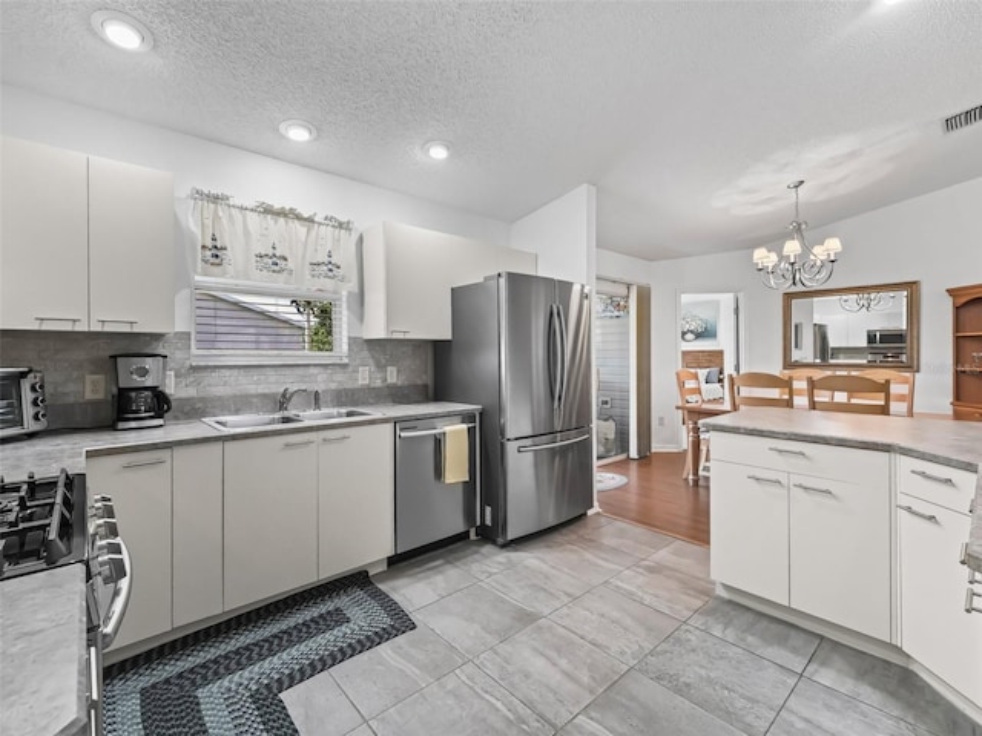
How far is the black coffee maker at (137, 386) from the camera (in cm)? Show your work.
Endpoints: (141, 352), (141, 428)
Actual span ≈ 36.2 cm
Span in the image = 428 − 352 = 76 px
Focal length ≈ 460 px
Distance from the camera = focal length × actual span / span in the image = 460 × 36.2 / 76 = 219.1 cm
